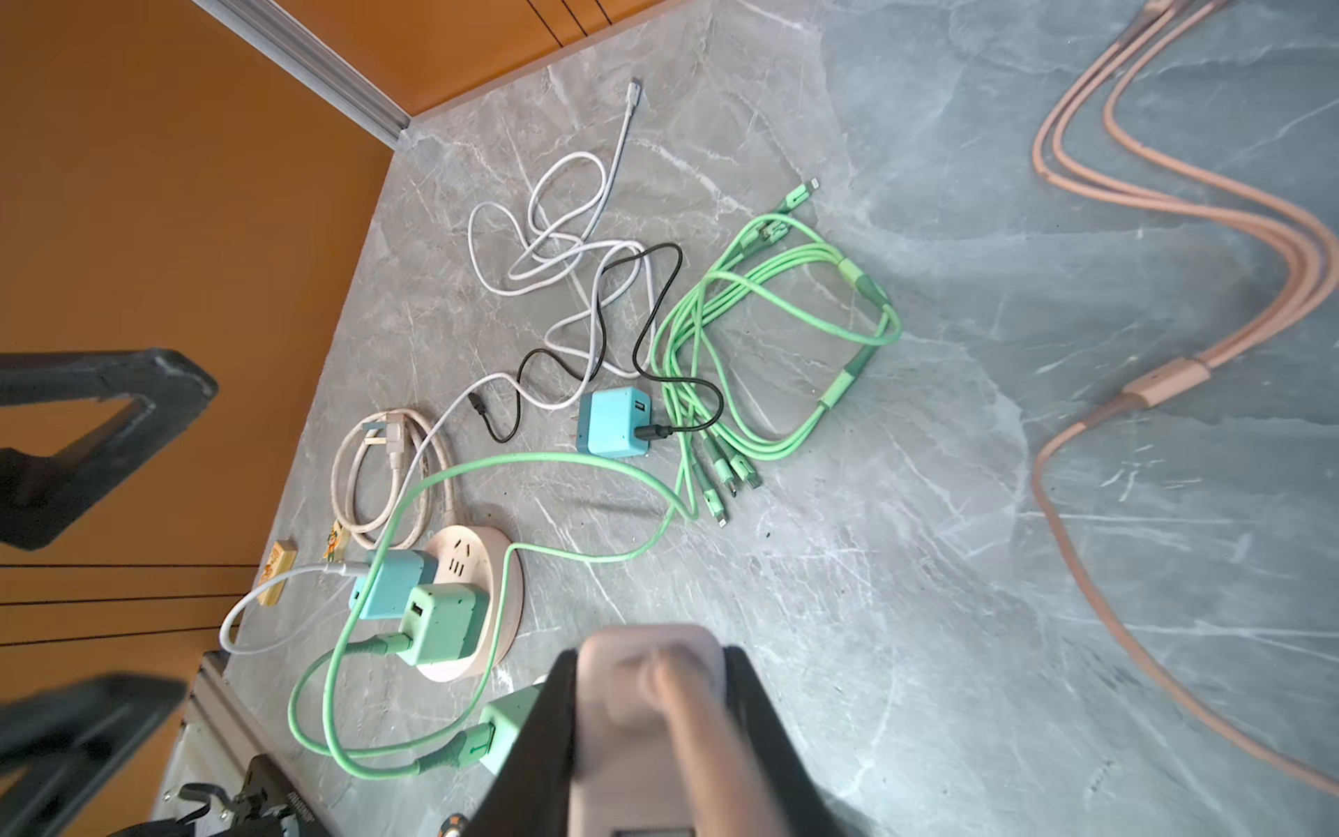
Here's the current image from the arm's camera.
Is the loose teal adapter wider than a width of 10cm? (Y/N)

N

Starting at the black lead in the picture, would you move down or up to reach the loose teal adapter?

down

